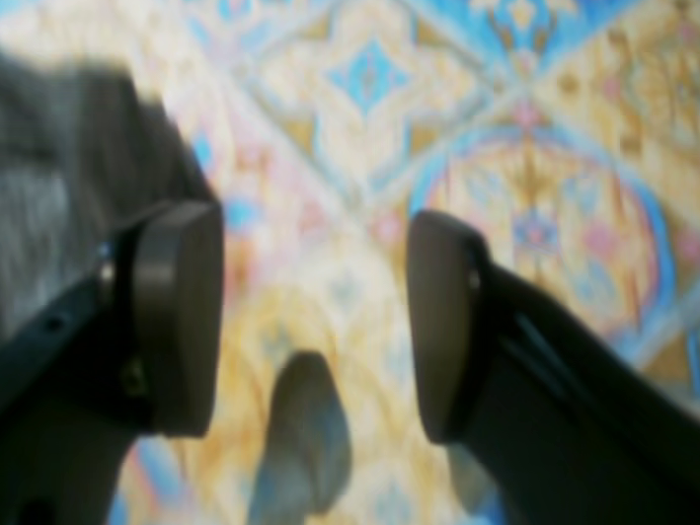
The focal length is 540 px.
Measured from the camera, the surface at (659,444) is 6.0 cm away.
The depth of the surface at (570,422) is 6.9 cm.
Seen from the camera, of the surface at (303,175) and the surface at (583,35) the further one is the surface at (583,35).
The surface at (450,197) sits 20.3 cm from the camera.
